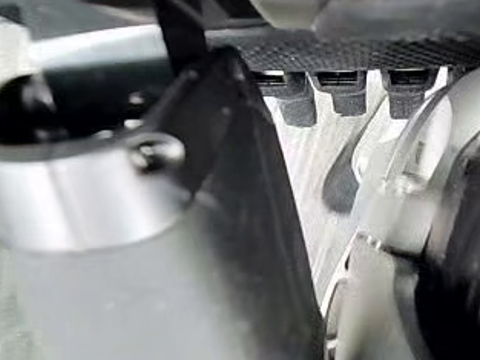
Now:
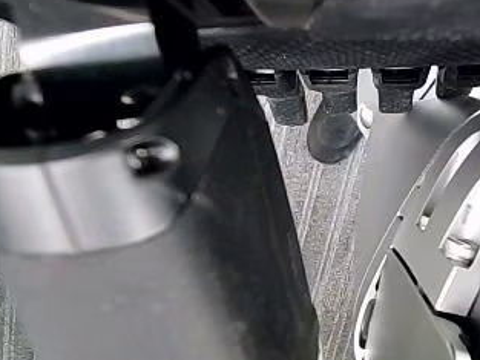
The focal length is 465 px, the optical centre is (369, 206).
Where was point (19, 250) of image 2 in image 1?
on the gripper
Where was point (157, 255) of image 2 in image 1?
on the gripper
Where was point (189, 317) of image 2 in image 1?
on the gripper
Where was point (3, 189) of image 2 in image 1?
on the gripper
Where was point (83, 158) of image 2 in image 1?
on the gripper
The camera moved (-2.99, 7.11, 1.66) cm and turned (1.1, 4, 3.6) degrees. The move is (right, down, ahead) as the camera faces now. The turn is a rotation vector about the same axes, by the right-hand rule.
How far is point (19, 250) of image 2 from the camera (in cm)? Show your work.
In image 1: it moves with the camera, so can't triangulate
Estimated depth ~ 4.5 cm
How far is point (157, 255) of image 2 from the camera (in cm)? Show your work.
In image 1: it moves with the camera, so can't triangulate
Estimated depth ~ 4.8 cm
